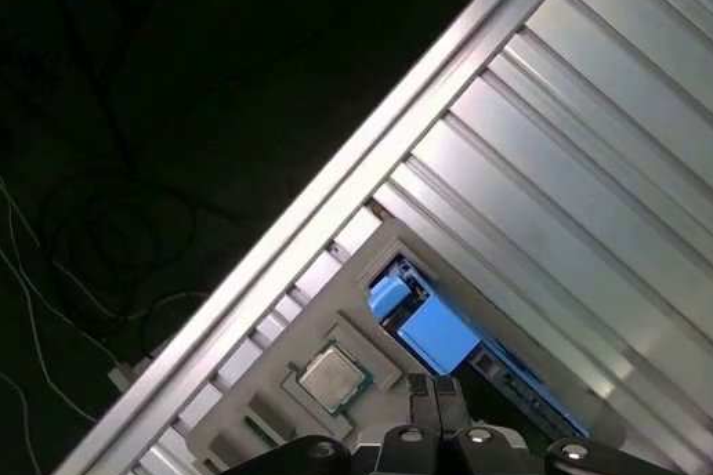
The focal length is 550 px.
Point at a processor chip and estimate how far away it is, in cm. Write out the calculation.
Position in the image: (332, 377)
Edge pixels: (313, 359), (353, 399)
Span in the image = sqrt((353 - 313)^2 + (399 - 359)^2) = 57 px
True span ≈ 3.6 cm
Depth = focal length * true span / span in the image = 550 * 3.6 / 57 = 34.7 cm
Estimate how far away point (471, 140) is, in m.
0.376
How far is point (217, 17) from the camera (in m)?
1.210
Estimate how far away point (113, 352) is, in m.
1.206
